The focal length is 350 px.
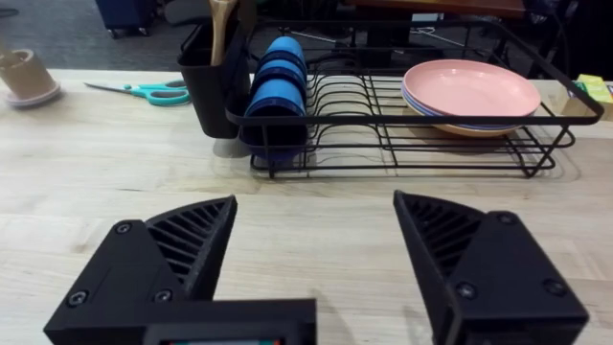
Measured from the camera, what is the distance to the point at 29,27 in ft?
11.21

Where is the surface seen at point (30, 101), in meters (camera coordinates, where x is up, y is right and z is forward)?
(0.104, -0.439, 0.547)

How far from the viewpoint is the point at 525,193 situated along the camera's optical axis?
40.3 cm

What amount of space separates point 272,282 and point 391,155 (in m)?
0.23

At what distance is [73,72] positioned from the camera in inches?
26.04

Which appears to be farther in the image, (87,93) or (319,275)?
(87,93)

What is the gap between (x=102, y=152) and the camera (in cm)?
46.9

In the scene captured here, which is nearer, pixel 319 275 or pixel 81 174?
pixel 319 275

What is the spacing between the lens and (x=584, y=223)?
14.50 inches

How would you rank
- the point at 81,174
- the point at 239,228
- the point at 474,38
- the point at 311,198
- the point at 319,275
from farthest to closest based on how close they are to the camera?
the point at 474,38
the point at 81,174
the point at 311,198
the point at 239,228
the point at 319,275

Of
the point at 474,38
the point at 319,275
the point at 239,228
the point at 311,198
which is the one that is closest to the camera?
the point at 319,275

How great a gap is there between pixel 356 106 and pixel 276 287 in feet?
1.09

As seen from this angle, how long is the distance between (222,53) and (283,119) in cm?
14.7

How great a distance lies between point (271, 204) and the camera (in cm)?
39.3

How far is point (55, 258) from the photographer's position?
1.115 feet

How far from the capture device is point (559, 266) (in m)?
0.33

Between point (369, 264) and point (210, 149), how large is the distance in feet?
0.87

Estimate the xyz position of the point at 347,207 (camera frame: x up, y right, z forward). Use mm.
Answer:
(-44, 41, 390)

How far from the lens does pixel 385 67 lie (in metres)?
1.63

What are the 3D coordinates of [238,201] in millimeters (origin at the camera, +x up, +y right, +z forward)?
(-39, -81, 397)

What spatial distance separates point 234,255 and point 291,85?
0.22m

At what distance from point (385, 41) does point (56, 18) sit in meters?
3.72

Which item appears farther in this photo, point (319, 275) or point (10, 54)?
point (10, 54)
